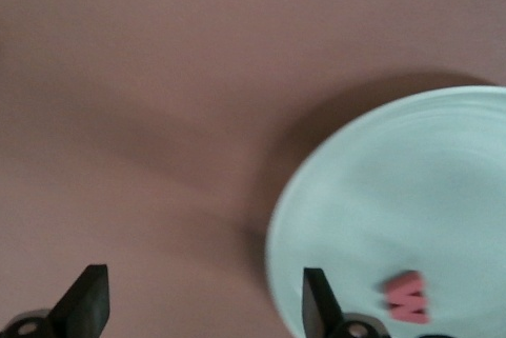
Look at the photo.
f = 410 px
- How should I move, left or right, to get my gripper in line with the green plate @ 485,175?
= right
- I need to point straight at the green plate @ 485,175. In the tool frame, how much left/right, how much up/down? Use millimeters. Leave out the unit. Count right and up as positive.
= (151, 30)
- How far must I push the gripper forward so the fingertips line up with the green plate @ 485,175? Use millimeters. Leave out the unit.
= 64
